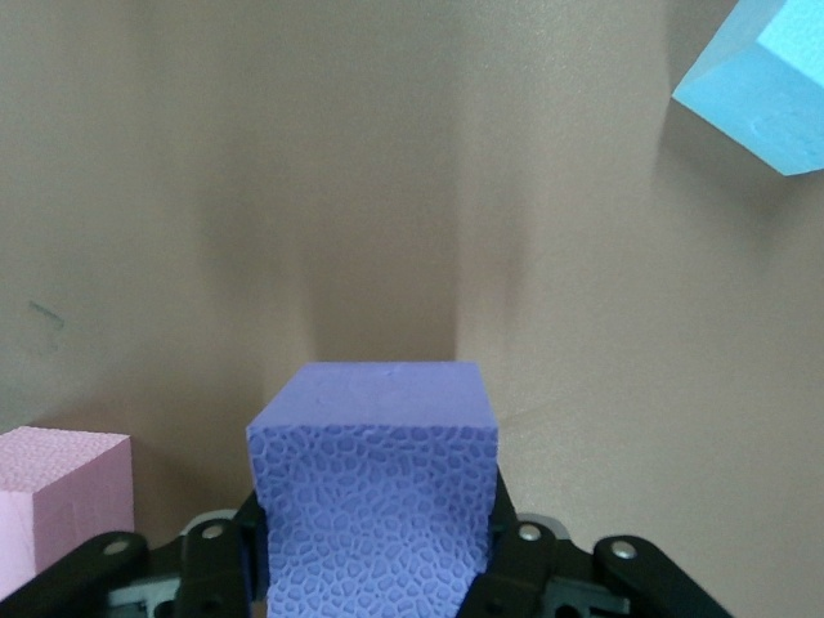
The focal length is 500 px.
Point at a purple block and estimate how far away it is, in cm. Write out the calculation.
Pixel: (374, 456)
Edge pixels: (256, 489), (495, 489)
Span in pixels = 495 − 256 = 239 px
Real span ≈ 6.1 cm
Depth = focal length × real span / span in pixels = 500 × 6.1 / 239 = 12.8 cm
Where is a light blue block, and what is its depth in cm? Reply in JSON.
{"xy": [753, 84], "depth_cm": 16.5}
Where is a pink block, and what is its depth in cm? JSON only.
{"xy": [65, 479], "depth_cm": 21.1}
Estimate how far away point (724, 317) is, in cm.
21.8
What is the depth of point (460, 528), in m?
0.128
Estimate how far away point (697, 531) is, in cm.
23.3
